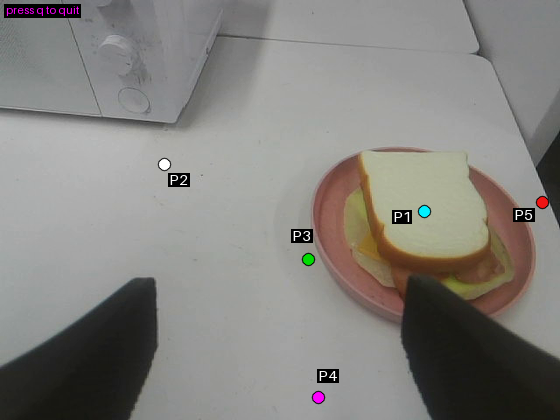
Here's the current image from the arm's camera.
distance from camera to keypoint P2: 19.9in
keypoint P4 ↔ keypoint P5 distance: 13.0in
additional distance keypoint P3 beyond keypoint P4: 3.3in
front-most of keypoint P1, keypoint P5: Keypoint P1
